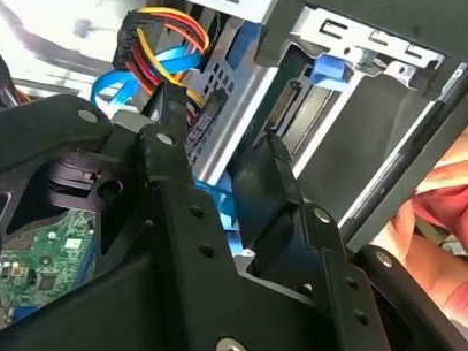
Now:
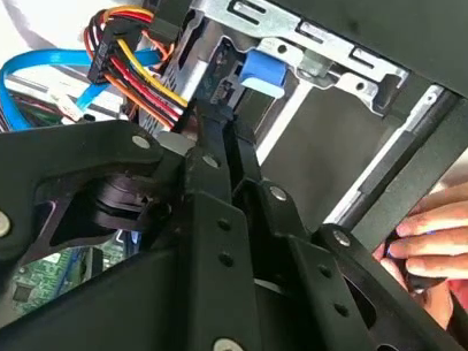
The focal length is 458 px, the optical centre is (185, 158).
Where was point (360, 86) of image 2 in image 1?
[402, 70]
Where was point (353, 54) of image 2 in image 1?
[408, 50]
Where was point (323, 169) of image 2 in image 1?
[346, 132]
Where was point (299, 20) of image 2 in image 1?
[372, 30]
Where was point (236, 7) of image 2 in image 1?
[325, 28]
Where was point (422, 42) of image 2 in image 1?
[462, 34]
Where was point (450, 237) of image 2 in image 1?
hidden
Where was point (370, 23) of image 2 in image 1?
[428, 26]
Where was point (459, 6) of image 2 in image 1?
out of view
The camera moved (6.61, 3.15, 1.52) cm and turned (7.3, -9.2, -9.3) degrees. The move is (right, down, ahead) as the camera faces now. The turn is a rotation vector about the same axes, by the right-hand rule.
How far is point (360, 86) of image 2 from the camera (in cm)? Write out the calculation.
In image 1: (402, 70)
Lens distortion: small
With the camera's turn undone = (402, 70) rotated by (-7.3, 9.2, 9.3) degrees = (505, 169)
Shift in x = 505 - 360 = 145 px
Pixels from centre = 505 - 185 = 320 px
Depth = (focal length * move right - pixels from centre * move ahead) / shift = (458 * 6.61 - 320 * 1.52) / 145 = (3027.38 - 486.4) / 145 = 2540.98 / 145 = 17.5 cm
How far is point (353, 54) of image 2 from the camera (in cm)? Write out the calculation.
In image 1: (408, 50)
Lens distortion: small
With the camera's turn undone = (408, 50) rotated by (-7.3, 9.2, 9.3) degrees = (514, 149)
Shift in x = 514 - 353 = 161 px
Pixels from centre = 514 - 185 = 329 px
Depth = (focal length * move right - pixels from centre * move ahead) / shift = (458 * 6.61 - 329 * 1.52) / 161 = (3027.38 - 500.08) / 161 = 2527.3 / 161 = 15.7 cm
